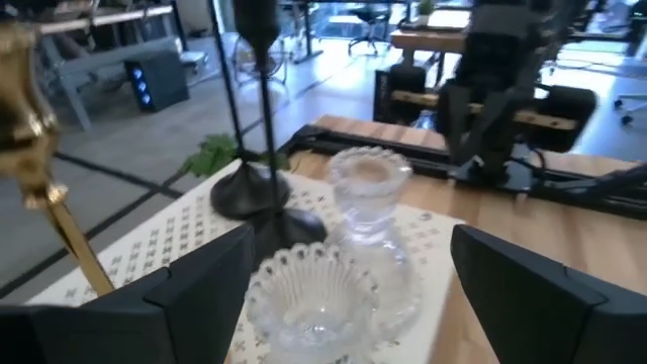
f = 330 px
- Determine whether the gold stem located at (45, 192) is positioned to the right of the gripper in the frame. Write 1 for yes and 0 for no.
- 0
